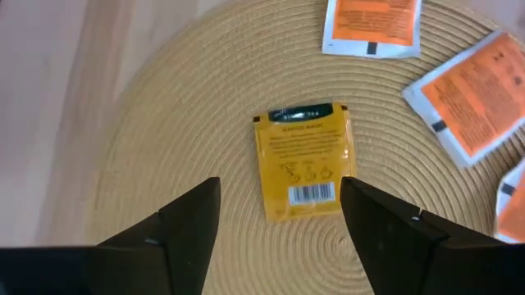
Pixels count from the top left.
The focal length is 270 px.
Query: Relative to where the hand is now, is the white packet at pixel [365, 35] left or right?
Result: Right
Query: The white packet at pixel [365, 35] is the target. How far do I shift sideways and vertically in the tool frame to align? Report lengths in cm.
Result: Right 6.2 centimeters; up 6.3 centimeters
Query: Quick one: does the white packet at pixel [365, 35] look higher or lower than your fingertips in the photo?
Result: Higher
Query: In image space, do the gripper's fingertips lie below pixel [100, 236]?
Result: No
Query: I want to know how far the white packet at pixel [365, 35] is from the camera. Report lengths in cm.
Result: 18.4 centimeters
